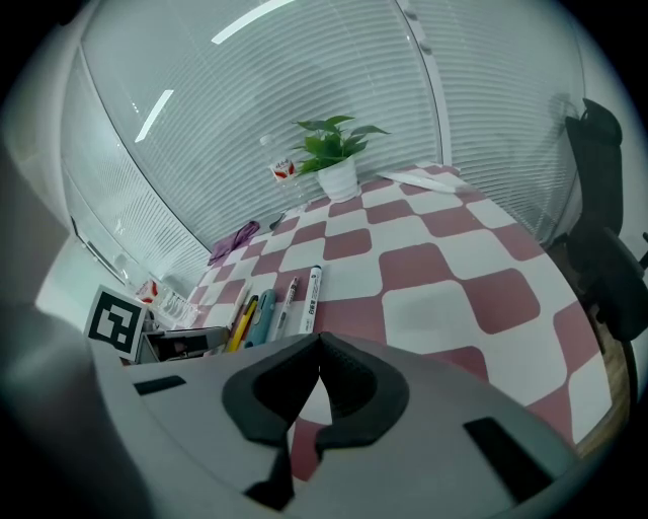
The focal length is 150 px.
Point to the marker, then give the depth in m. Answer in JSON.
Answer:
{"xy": [309, 300], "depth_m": 0.189}

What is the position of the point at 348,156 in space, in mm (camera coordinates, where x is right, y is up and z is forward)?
(60, 224, 304)

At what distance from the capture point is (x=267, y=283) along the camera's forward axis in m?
0.276

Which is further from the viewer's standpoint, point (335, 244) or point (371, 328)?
point (335, 244)

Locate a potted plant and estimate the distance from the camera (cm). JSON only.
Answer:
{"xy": [334, 163], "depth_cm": 30.6}

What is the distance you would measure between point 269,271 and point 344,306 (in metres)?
0.184

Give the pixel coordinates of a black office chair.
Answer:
[596,252]

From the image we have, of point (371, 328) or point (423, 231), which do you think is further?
point (423, 231)

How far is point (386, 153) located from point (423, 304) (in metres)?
0.449

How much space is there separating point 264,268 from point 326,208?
21.7cm

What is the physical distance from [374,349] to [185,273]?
1.319m

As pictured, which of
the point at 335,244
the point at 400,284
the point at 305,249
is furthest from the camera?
the point at 305,249

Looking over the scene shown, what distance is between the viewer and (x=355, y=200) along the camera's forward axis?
35.8cm

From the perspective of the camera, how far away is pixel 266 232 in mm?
451

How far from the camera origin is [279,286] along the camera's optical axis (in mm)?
256

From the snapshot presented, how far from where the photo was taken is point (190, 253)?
74.8 cm

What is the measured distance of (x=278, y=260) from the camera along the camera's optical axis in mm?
315

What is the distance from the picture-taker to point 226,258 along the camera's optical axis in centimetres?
46.2

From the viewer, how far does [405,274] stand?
174 millimetres

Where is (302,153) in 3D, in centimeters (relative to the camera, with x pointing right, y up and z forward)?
(-6.1, 31.6, 41.4)
